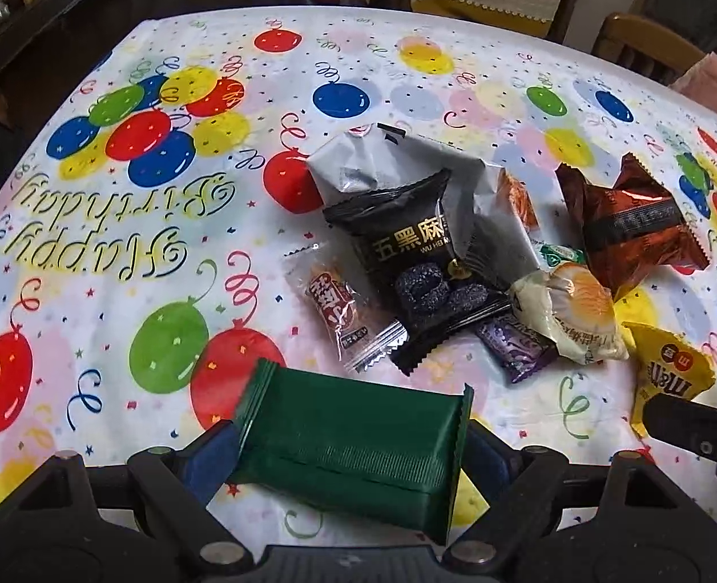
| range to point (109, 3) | 207.3 centimeters. |
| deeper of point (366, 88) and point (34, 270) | Point (366, 88). |
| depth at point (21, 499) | 5.9 centimeters. |
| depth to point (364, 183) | 18.0 centimeters. |
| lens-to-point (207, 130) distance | 24.9 centimeters. |
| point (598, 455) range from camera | 16.5 centimeters. |
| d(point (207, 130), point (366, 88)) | 11.8 centimeters. |
